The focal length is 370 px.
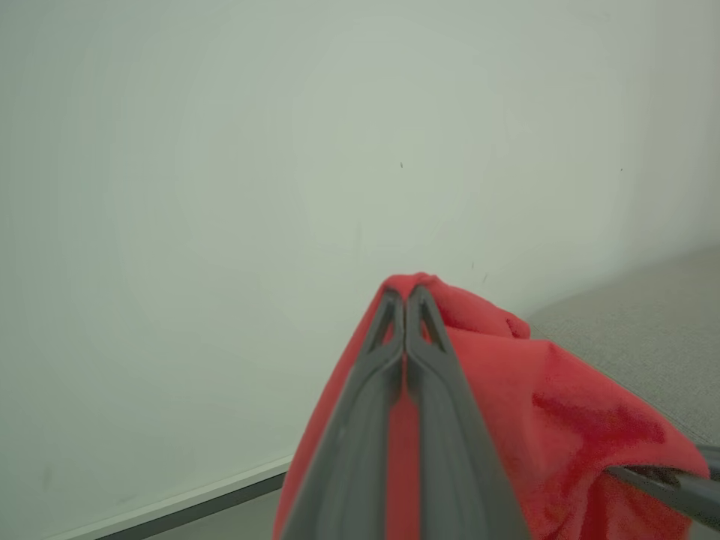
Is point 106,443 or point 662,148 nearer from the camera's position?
point 106,443

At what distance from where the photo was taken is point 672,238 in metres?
0.936

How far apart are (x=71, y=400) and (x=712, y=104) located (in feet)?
4.900

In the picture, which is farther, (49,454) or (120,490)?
(120,490)

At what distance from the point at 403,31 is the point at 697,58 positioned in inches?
30.84

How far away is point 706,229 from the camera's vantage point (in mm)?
993

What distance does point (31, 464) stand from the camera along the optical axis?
0.525 m

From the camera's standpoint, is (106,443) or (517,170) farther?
(517,170)

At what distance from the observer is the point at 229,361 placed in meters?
0.589

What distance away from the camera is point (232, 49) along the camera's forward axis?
47.6 cm

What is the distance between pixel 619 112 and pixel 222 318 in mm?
888

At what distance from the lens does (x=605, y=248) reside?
0.838m

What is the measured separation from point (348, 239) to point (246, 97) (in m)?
0.242

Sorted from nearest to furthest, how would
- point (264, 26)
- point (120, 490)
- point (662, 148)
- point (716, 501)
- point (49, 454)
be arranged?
point (716, 501)
point (264, 26)
point (49, 454)
point (120, 490)
point (662, 148)

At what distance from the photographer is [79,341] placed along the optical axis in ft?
1.663

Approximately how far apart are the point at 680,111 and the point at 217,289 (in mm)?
1104

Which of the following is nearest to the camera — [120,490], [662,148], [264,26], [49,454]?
[264,26]

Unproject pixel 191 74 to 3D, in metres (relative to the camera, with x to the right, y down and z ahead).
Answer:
(-0.205, -0.240, 0.469)

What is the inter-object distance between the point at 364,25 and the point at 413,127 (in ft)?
0.507

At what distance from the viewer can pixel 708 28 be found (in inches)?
29.02

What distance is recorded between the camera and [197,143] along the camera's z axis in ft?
1.615

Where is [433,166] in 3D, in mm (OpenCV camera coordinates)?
(129, -179, 617)

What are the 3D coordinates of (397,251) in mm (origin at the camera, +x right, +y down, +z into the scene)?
(68, -33, 638)
